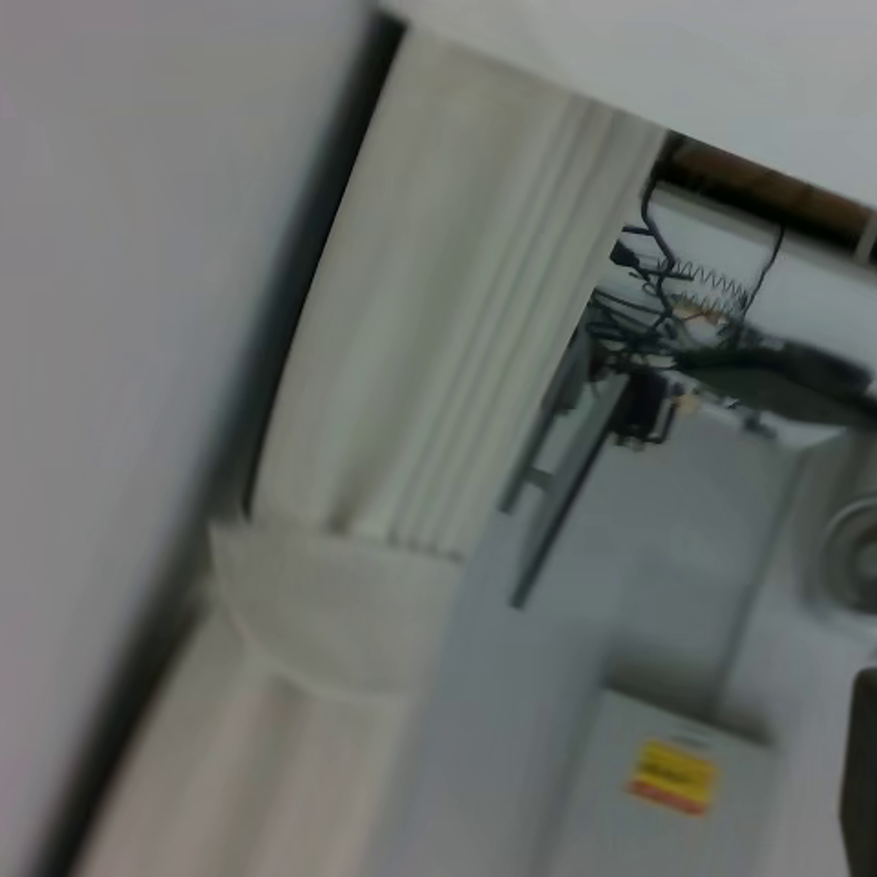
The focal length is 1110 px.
From the viewpoint of this photo, the yellow label is 9 ft away.
The distance separating the pale curtain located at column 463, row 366 and the yellow label located at column 673, row 777 is roughly 7 ft.
